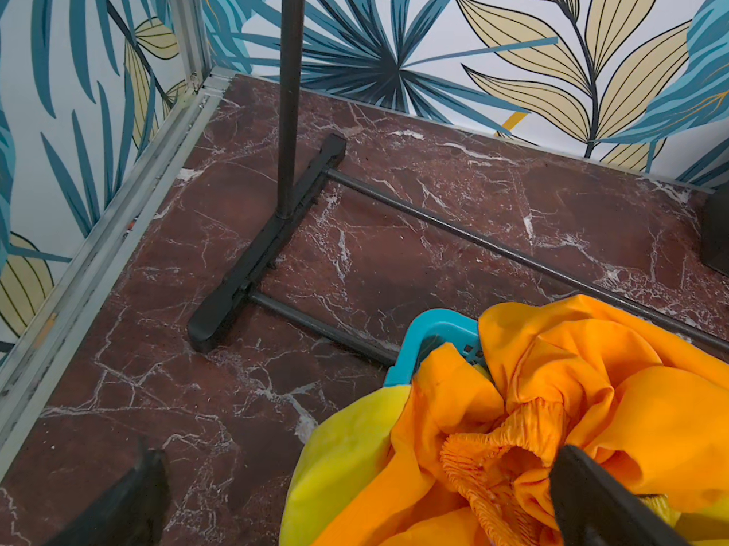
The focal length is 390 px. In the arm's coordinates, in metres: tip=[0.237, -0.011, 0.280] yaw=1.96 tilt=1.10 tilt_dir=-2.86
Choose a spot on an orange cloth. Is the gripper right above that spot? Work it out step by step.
Orange cloth: at (602, 385)
Spot straight below the gripper: (305, 505)
Error right in the image ≈ 0.175 m
Error up in the image ≈ 0.059 m
Image right, in the arm's axes = (cos(yaw), sin(yaw)) = (cos(1.96), sin(1.96)) = (-0.379, 0.925)
Image up, in the arm's axes = (-sin(yaw), cos(yaw)) = (-0.925, -0.379)
Move = error right * image right + error up * image up = 0.175 * (-0.379, 0.925) + 0.059 * (-0.925, -0.379) = (-0.121, 0.140) m
Goal = tip + move = (0.237, -0.011) + (-0.121, 0.140) = (0.116, 0.129) m
Length of the move = sqrt((-0.121)^2 + 0.140^2) = 0.185 m
Lined up (within 0.02 m)? 0.185 >= 0.02, so no
